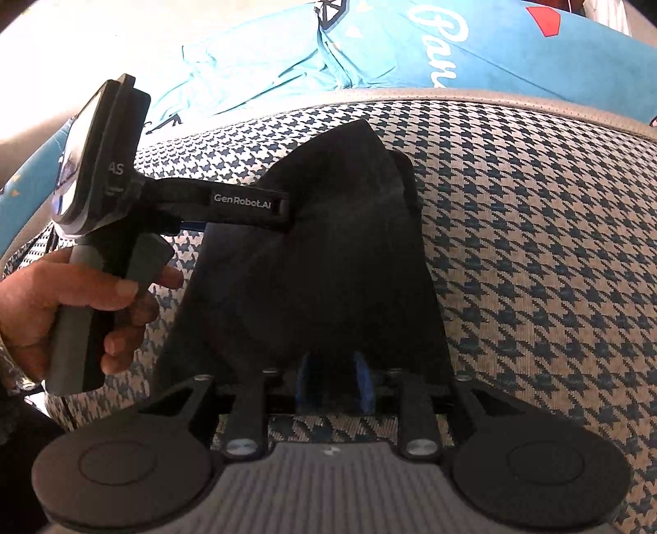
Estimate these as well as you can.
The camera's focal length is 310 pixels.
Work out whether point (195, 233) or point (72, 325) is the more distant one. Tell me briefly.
Out of point (195, 233) and point (72, 325), the one further from the camera is point (195, 233).
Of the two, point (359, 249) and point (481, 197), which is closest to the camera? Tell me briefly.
Of point (359, 249) and point (481, 197), the lower depth value goes to point (359, 249).
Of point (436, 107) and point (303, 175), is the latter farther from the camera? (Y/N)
N
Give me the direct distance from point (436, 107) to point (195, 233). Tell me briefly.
As the crow flies, point (436, 107) to point (195, 233) is 0.326 meters.
